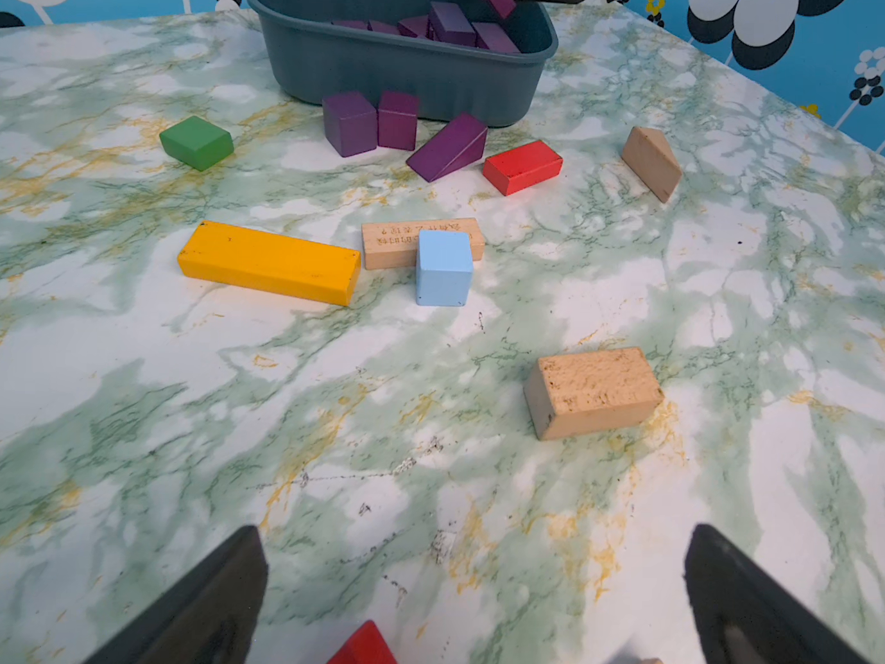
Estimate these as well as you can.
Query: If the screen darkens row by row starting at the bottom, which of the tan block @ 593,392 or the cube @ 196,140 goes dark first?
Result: The tan block.
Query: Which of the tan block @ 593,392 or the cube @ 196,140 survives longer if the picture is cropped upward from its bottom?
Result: The cube.
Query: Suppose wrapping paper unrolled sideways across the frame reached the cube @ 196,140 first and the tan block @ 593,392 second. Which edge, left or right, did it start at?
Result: Left.
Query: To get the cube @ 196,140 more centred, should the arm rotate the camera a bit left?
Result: Yes.
